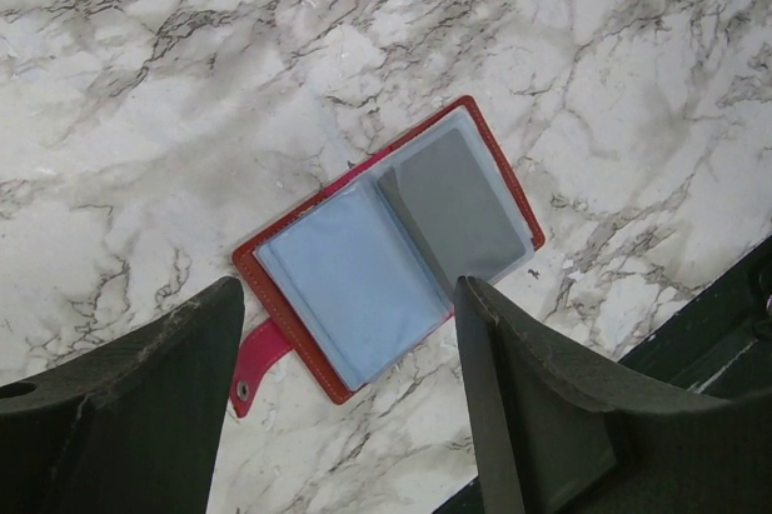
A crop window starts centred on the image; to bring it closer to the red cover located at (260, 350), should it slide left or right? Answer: Left
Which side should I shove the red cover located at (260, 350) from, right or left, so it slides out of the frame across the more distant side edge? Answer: Left
